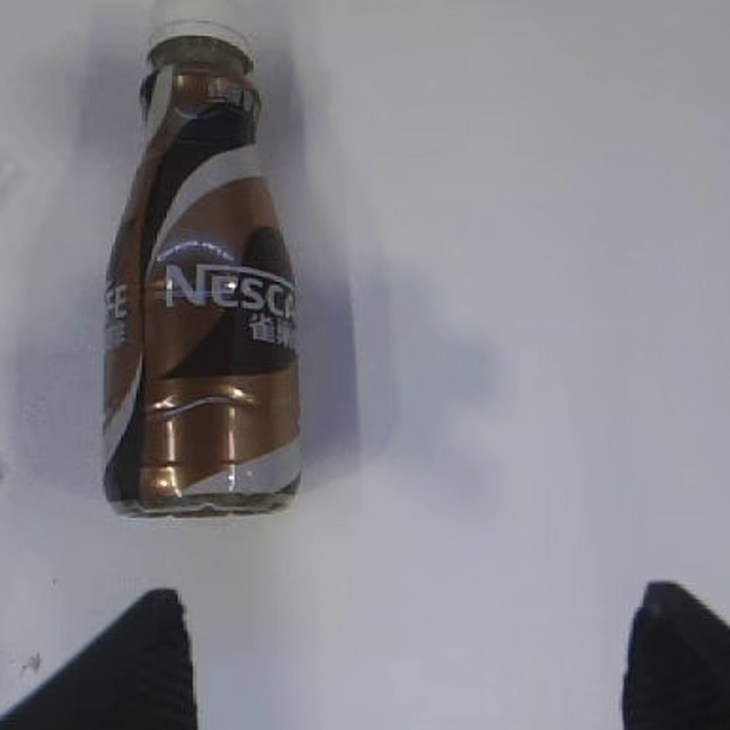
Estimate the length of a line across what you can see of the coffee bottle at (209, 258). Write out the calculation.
Real size ≈ 5.1 cm
Edges: (112, 258), (288, 258)
Size in pixels = 288 - 112 = 176 px
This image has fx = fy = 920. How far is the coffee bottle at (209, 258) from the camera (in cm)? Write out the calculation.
Depth = focal length · real size / size in pixels = 920 · 5.1 / 176 = 26.7 cm
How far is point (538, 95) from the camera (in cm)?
33.0
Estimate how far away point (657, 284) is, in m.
0.33
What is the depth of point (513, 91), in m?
0.33
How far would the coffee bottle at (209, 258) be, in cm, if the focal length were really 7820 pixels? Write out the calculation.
Depth = focal length · real size / size in pixels = 7820 · 5.1 / 176 = 226.6 cm
